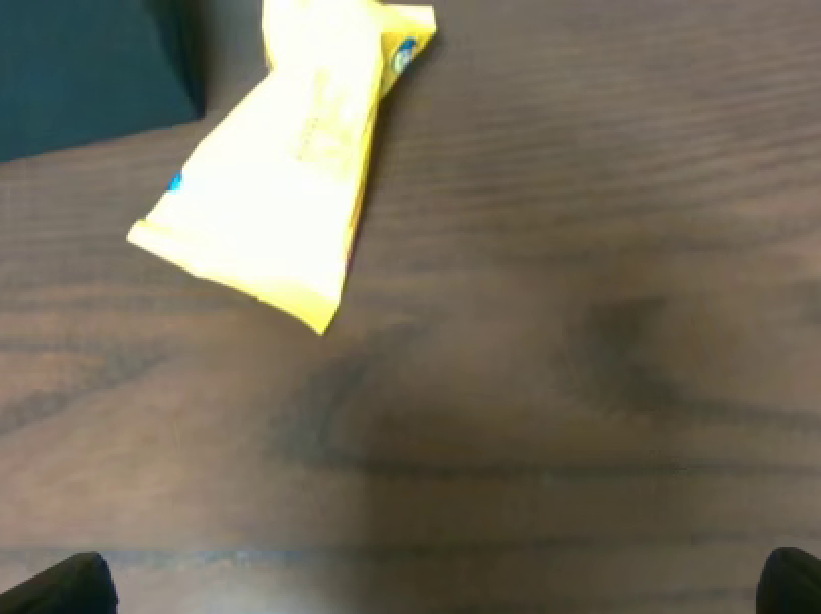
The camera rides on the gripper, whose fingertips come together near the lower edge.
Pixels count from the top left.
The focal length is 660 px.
Q1. How far left or right of the fingertips is the yellow plastic sweet packet? Use mm.
A1. left: 55

Q2. In the eye-in-hand camera, how far vertically is the yellow plastic sweet packet from the gripper's approach line? Use mm.
A2. up: 26

Q3. Along the approach direction, how far is the yellow plastic sweet packet past the fingertips? Use mm.
A3. 130

